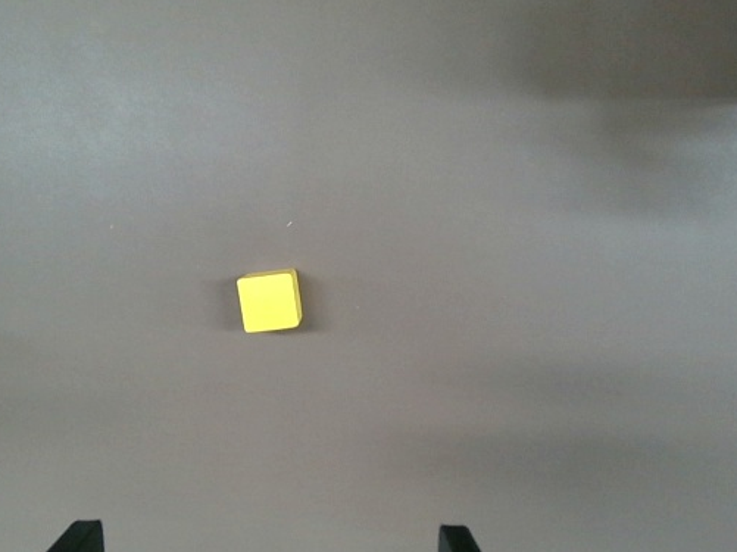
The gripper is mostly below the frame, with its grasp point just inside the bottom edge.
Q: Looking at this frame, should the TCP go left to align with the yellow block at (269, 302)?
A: yes
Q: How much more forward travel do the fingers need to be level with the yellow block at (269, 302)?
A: 34.9 centimeters.
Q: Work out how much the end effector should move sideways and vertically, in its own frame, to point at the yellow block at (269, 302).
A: Left: 2.5 centimeters, up: 4.6 centimeters.
